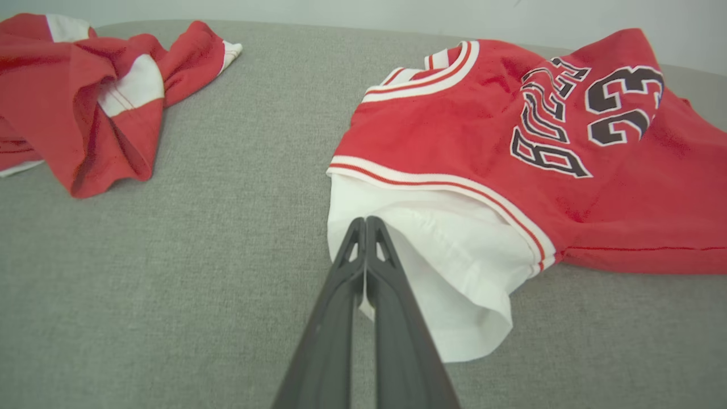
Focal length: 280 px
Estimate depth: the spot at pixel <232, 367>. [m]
0.140 m

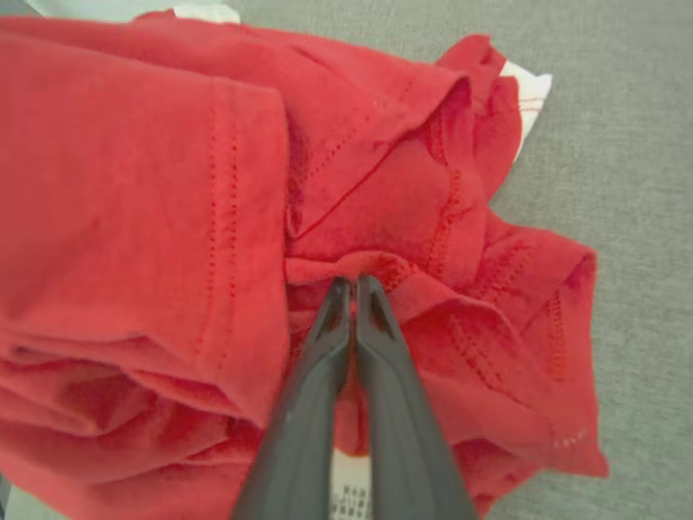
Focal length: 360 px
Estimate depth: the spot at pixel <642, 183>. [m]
0.118 m

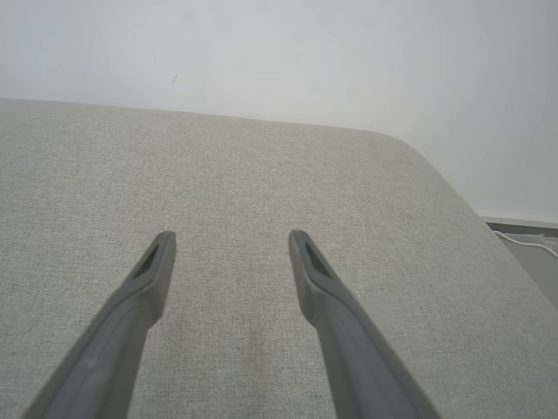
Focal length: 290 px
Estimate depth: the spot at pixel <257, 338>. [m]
0.194 m

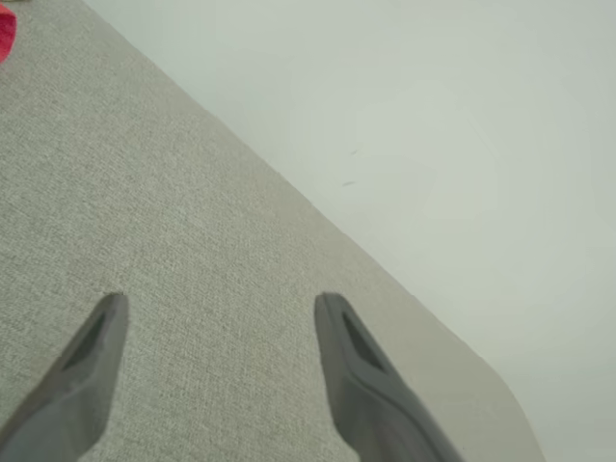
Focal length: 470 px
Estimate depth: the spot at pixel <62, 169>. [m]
0.204 m

